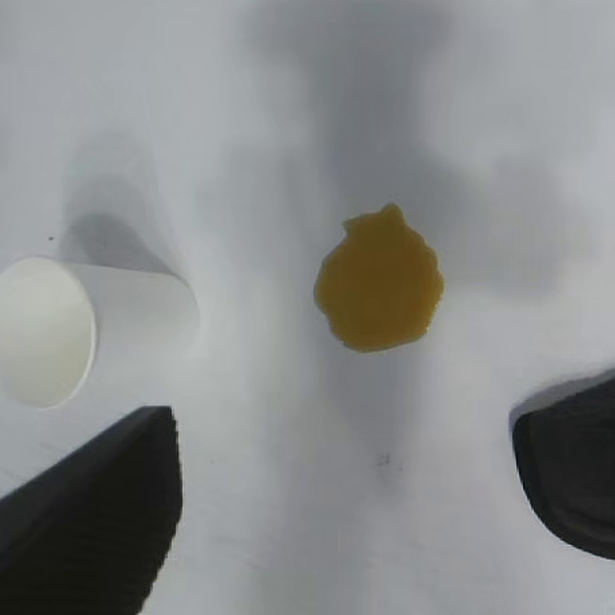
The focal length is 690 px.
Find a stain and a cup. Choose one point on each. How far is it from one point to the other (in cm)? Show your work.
Stain: at (380, 284), depth ≈ 32.7 cm
Cup: at (61, 323), depth ≈ 34.8 cm
Offset across the image ≈ 16.1 cm
Depth offset = 34.8 − 32.7 = 2.1 cm
Total distance = √(offset across the image² + depth offset²) = √(16.1² + 2.1²) = 16.2 cm
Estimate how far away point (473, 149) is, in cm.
31.4
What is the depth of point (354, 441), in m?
0.330
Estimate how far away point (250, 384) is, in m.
0.352
